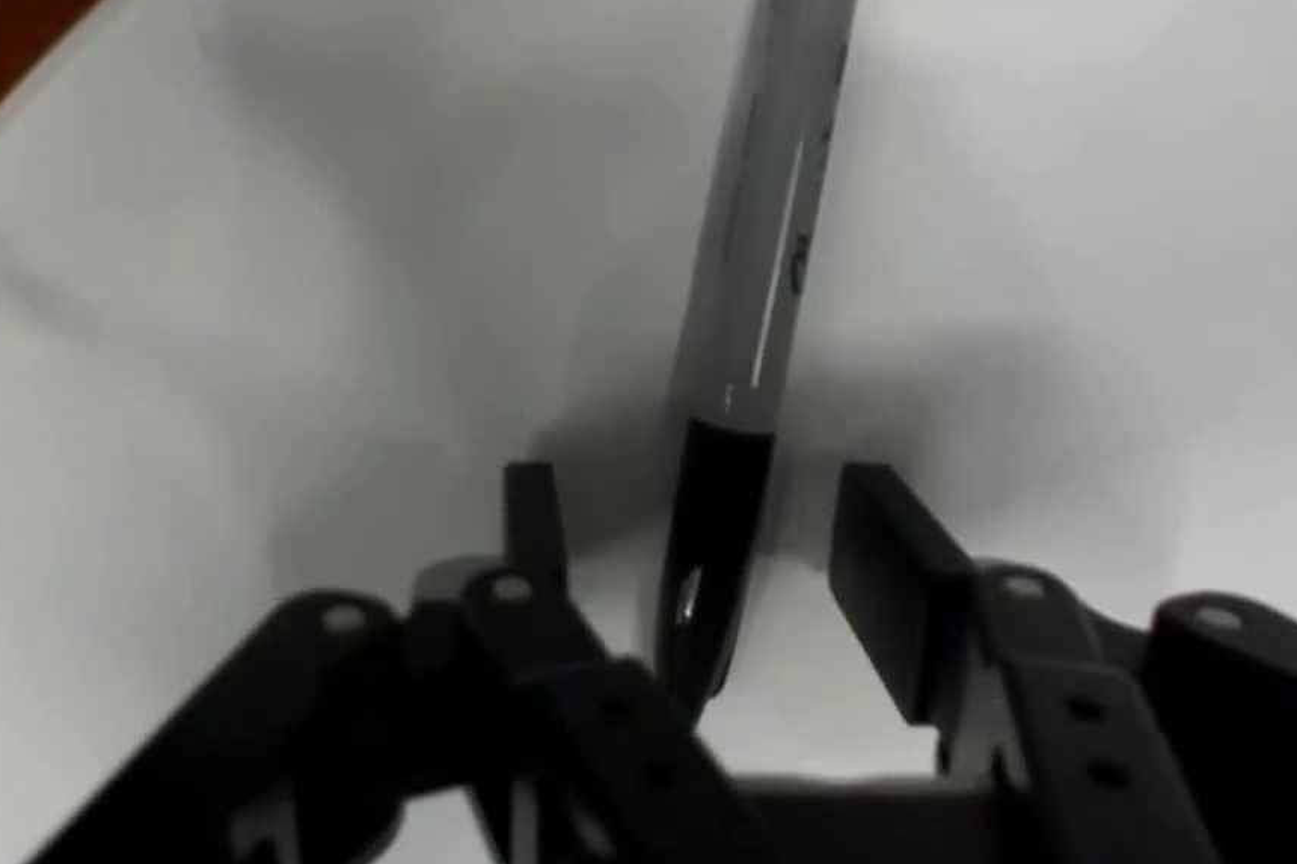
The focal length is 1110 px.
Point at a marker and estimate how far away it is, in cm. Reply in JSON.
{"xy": [768, 175], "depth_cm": 15.2}
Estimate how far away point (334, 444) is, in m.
0.17
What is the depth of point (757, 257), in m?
0.15
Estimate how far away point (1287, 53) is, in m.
0.15
